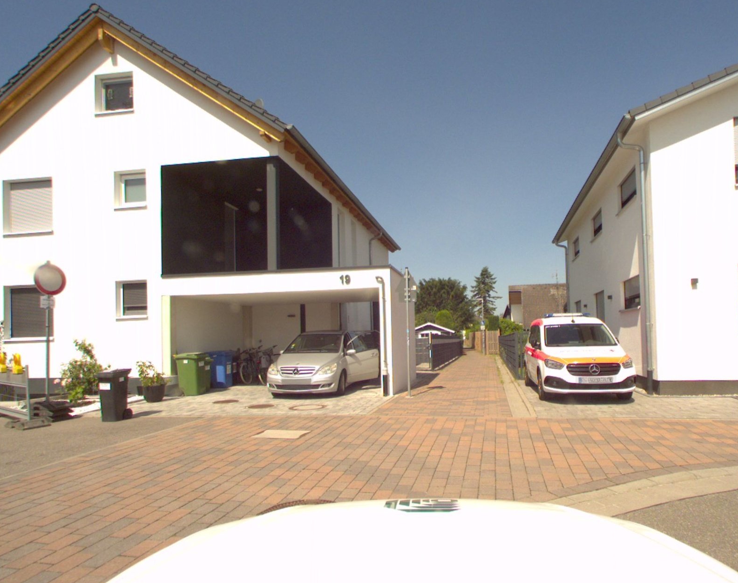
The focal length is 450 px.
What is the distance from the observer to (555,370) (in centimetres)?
833

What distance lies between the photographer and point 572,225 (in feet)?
59.2

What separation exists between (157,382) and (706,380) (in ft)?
39.8

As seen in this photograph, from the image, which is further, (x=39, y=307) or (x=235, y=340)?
(x=235, y=340)

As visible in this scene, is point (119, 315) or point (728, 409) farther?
point (119, 315)

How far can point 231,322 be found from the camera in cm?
1541

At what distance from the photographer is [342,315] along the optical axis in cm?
1706

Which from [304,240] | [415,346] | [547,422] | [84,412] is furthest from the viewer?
[304,240]

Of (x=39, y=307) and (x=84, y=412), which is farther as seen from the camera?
(x=39, y=307)

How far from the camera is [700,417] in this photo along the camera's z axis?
21.1 ft

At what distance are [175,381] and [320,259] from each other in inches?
237

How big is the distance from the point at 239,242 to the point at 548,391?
11610 mm

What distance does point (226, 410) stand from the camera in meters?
9.23

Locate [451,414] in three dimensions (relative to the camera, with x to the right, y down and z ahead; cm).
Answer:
(146, 210, 758)

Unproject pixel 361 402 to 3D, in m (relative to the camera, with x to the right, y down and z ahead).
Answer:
(-0.12, 2.31, 9.42)

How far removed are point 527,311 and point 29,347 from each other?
50.7 m

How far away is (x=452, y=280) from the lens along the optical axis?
1825 inches

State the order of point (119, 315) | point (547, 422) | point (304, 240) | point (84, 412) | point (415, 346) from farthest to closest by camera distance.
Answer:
point (304, 240) > point (415, 346) > point (119, 315) > point (84, 412) > point (547, 422)

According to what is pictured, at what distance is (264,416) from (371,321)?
12.5 m

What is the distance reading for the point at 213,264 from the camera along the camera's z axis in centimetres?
1463

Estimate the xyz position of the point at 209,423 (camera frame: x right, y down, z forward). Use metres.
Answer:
(-2.66, 2.24, 7.84)

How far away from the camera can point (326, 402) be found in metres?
9.61

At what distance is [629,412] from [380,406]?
14.8ft
